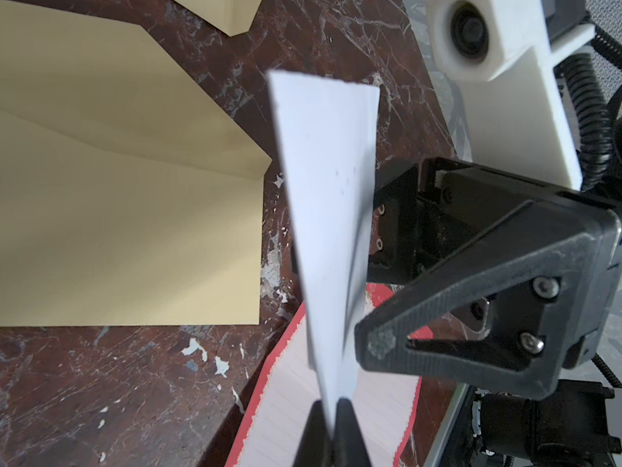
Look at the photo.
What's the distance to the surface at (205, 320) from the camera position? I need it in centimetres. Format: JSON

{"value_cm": 22.7}

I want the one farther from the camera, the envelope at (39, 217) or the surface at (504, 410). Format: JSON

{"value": "surface at (504, 410)"}

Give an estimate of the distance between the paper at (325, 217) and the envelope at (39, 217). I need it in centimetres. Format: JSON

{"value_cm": 17.7}

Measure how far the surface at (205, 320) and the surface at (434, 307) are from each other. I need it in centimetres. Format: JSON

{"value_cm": 16.8}

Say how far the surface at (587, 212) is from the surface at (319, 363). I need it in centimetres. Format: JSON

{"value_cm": 10.2}

